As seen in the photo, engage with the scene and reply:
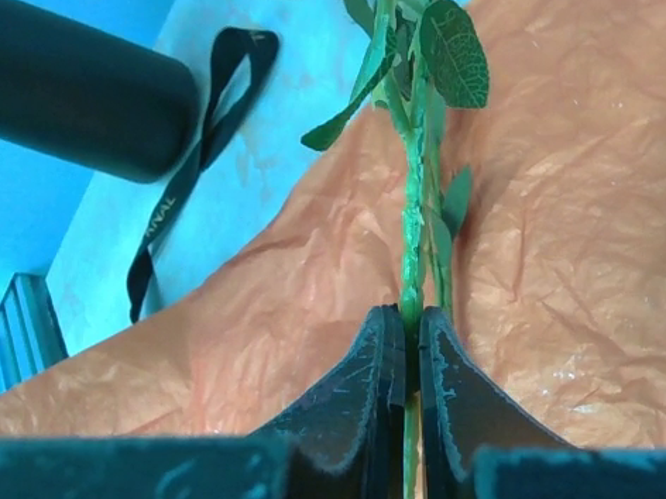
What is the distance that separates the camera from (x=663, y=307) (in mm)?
195

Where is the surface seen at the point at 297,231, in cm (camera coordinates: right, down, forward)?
(-1.9, -1.0, 35.5)

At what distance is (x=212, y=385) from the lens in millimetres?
378

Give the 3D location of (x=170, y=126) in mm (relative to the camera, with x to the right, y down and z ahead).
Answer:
(-115, -89, 458)

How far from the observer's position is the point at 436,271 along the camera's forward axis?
256mm

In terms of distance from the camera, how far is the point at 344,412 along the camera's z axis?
8.5cm

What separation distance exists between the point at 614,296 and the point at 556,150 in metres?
0.066

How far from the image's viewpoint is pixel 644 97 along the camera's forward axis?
21.4 cm

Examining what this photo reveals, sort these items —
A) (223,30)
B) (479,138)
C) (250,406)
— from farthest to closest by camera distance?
1. (223,30)
2. (250,406)
3. (479,138)

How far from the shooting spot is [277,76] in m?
0.404

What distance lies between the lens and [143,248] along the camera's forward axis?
18.87 inches

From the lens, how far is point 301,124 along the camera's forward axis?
14.77 inches

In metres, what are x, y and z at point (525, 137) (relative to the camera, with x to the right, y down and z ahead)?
(0.082, -0.048, 0.250)

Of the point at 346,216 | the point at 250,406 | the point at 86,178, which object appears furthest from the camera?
the point at 86,178

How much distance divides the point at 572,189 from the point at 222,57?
27.7cm

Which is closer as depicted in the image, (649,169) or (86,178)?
(649,169)

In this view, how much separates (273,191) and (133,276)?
0.508ft

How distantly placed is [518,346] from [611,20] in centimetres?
13.7

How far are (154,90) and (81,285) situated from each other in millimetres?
214

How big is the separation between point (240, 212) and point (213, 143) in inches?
2.74

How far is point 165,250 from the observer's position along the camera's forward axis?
47.4cm

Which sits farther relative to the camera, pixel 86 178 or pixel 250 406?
pixel 86 178

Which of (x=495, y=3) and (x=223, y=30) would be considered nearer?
(x=495, y=3)
